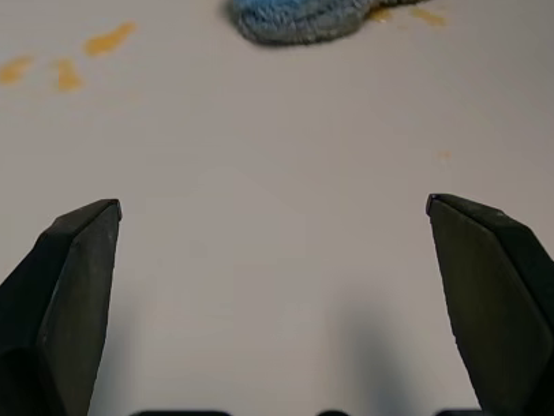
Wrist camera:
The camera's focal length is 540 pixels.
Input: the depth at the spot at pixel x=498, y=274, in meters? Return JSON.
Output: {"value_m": 0.099}
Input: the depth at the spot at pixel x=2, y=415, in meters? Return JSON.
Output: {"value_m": 0.074}
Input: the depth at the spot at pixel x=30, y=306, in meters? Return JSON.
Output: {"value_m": 0.081}
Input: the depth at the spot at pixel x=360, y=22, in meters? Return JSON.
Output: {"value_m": 0.298}
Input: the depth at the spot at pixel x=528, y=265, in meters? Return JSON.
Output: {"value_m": 0.095}
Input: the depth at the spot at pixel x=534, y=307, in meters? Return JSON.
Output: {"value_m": 0.088}
